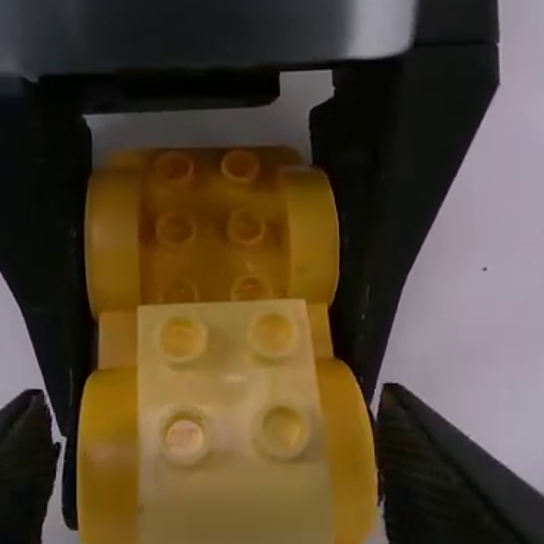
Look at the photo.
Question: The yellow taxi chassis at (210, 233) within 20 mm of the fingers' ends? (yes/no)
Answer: no

